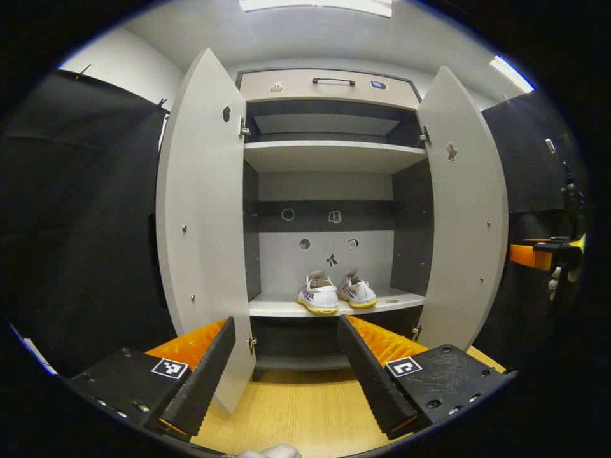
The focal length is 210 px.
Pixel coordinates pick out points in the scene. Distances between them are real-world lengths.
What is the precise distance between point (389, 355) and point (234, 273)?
1.188 feet

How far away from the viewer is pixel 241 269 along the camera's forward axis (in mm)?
431

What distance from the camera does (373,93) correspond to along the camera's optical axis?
17.22 inches

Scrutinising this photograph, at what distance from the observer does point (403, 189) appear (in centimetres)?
63.7

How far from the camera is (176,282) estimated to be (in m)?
0.200

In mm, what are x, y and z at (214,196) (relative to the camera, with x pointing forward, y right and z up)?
(310, -150, 61)

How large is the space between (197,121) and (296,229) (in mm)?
537

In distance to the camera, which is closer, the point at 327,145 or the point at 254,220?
the point at 327,145

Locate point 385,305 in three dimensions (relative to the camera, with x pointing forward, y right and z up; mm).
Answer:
(462, 209, -222)

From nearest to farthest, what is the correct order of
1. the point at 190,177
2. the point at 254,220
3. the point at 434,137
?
1. the point at 190,177
2. the point at 434,137
3. the point at 254,220

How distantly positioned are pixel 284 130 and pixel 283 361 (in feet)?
2.844

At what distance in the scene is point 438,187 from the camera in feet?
1.380

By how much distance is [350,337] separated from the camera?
0.117 metres

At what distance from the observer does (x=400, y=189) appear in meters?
0.660

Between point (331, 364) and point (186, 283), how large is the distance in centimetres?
45.5

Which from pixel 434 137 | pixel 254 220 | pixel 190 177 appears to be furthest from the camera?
pixel 254 220

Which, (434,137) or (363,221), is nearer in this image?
(434,137)

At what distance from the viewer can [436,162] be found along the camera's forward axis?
0.413m

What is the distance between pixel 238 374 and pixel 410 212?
2.312 ft

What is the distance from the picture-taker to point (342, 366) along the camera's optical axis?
1.384 feet

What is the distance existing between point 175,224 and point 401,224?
67.3cm

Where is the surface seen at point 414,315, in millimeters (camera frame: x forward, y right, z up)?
(480, 319, -281)

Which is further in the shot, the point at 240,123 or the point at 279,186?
the point at 279,186
